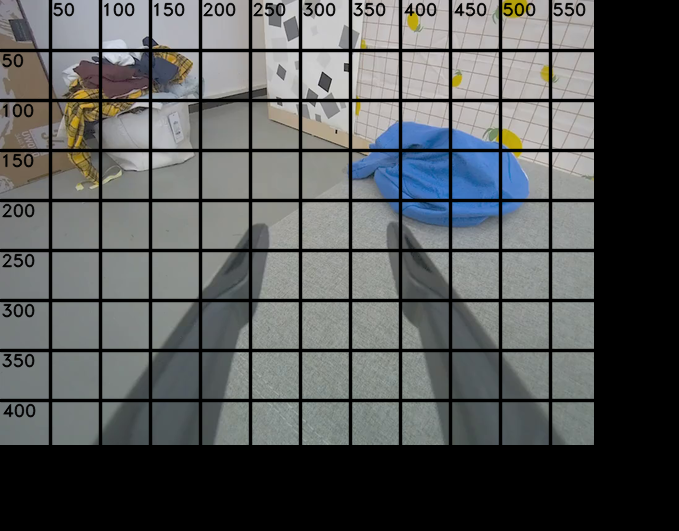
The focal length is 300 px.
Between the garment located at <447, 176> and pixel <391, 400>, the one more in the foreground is pixel <391, 400>.
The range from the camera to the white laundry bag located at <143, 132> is 45.1 inches.
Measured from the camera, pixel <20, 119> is 41.9 inches away.
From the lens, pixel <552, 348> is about 8.2 inches away.
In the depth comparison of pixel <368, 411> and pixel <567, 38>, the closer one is pixel <368, 411>.
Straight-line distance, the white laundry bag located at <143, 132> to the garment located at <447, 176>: 45.0 inches.
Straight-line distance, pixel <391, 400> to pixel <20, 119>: 56.2 inches.
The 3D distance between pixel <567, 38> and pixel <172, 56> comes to 47.2 inches.
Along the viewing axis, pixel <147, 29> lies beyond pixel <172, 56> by 13.0 inches.
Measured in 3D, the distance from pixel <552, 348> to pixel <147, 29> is 71.1 inches.
